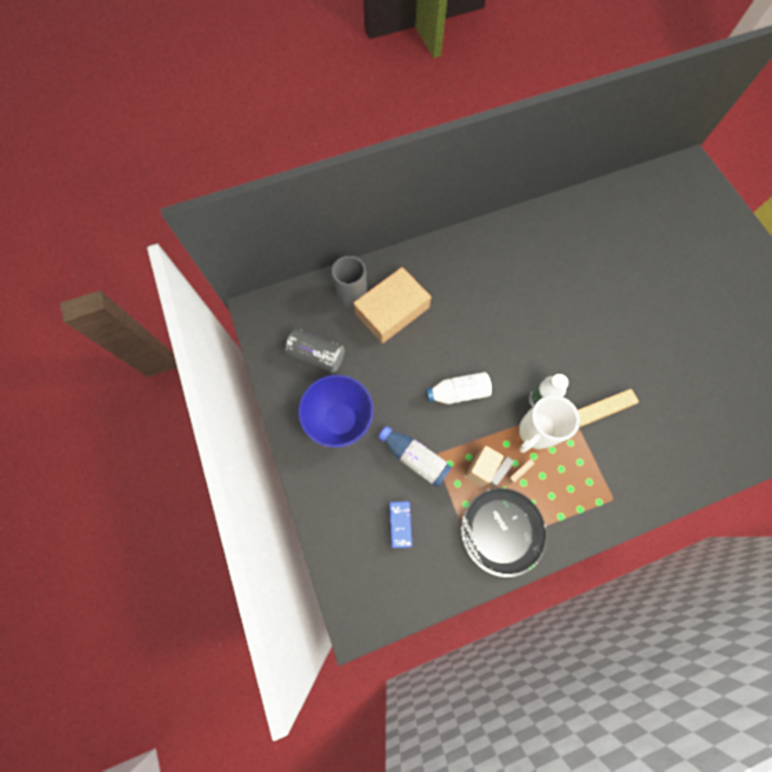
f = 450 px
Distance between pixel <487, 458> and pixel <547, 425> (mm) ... 205 mm
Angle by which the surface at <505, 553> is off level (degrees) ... 0 deg
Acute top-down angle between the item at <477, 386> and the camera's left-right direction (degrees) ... 11 deg
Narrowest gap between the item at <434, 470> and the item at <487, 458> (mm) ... 35 mm
